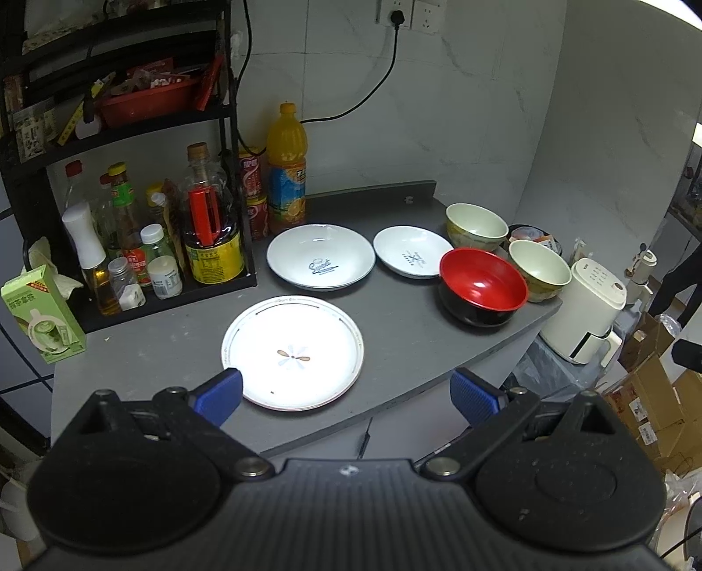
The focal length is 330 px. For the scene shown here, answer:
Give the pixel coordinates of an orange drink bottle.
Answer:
[286, 171]

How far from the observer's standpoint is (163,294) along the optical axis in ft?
1.627

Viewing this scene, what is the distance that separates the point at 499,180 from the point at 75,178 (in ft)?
3.993

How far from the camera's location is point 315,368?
443mm

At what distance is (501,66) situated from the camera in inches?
27.89

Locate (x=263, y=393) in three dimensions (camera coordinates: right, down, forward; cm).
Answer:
(-10.9, 12.9, 40.1)

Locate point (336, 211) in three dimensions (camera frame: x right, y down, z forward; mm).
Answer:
(-26, -199, 781)

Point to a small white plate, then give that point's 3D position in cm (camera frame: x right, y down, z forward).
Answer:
[413, 251], at (13.7, -8.6, 67.1)

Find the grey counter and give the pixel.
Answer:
(395, 334)

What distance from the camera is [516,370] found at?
87.3cm

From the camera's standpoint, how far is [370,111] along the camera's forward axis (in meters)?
0.664

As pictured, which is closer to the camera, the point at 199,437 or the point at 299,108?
the point at 199,437

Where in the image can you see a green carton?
(42, 314)

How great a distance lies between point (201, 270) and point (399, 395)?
0.368 meters

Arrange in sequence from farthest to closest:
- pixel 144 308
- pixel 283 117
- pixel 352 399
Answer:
1. pixel 283 117
2. pixel 144 308
3. pixel 352 399

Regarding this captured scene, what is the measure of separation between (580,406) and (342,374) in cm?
37.0

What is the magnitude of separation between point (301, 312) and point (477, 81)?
2.565 feet

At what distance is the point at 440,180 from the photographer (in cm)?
90.1

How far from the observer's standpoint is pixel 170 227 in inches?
18.59

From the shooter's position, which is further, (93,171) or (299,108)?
(299,108)

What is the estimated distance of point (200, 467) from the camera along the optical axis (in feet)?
0.182
